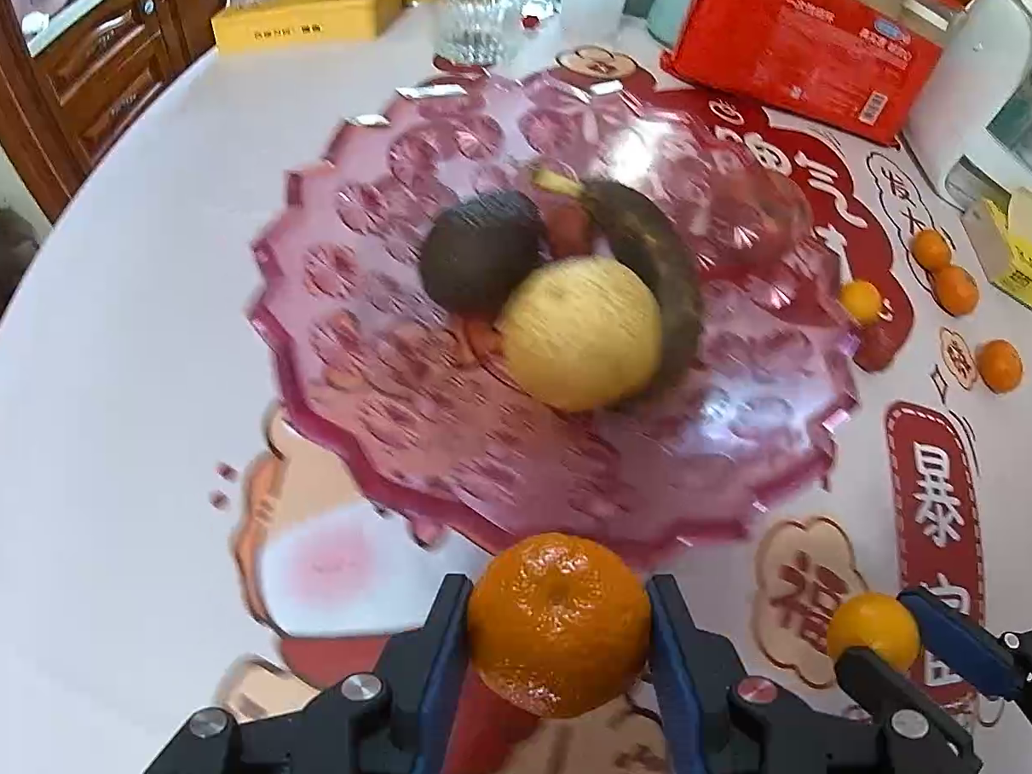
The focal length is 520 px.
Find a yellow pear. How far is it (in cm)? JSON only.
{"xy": [579, 333], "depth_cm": 19.3}
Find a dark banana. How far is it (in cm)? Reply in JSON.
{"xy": [668, 262], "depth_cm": 24.8}
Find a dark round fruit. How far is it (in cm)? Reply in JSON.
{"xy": [480, 248], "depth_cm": 21.6}
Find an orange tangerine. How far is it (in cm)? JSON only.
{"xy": [557, 620], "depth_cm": 9.8}
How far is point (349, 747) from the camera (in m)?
0.063
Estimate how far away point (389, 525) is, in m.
0.224
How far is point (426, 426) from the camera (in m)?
0.203
